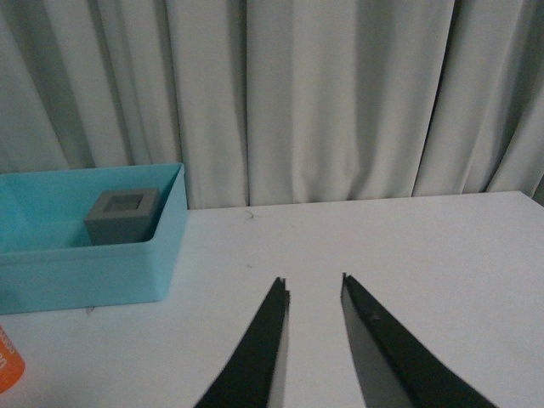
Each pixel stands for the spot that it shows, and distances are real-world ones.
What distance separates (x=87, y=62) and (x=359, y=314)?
558mm

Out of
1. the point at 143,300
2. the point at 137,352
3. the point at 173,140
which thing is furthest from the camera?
the point at 173,140

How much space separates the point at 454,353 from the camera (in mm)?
377

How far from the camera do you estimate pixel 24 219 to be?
0.610 metres

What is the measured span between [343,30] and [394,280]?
0.376m

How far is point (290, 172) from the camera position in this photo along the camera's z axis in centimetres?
62.2

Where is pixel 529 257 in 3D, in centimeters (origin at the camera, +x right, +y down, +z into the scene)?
(39.1, 7.5, 51.1)

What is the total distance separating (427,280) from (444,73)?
33.1 centimetres

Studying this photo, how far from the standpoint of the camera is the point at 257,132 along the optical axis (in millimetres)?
572

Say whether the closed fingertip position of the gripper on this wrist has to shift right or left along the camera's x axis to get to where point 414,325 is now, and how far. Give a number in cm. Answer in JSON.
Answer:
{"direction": "right", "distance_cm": 16.6}

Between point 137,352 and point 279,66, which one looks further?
point 279,66

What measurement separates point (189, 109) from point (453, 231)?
48.3cm

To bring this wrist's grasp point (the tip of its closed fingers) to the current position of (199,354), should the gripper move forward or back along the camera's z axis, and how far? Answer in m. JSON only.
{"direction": "forward", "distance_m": 0.284}

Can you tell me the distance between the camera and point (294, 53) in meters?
0.499

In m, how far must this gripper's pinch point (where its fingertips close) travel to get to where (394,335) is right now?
0.034

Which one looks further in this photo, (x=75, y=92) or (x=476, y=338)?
(x=75, y=92)

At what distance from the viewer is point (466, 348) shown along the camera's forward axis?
0.382m

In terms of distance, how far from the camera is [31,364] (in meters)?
0.377

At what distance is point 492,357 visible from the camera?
14.60 inches

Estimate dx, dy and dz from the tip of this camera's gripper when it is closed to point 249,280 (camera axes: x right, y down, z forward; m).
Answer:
(-0.041, 0.081, 0.386)

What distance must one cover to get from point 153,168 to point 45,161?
184 millimetres

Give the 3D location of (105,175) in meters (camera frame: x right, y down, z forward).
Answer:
(-0.289, -0.056, 0.584)

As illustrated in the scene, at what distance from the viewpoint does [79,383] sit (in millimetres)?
355

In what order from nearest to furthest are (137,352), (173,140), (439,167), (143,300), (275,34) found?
(137,352), (143,300), (275,34), (173,140), (439,167)

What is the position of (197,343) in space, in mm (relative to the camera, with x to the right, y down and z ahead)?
(-88, 159, 396)

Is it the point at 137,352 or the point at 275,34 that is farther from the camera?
the point at 275,34

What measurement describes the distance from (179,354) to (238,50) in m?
0.432
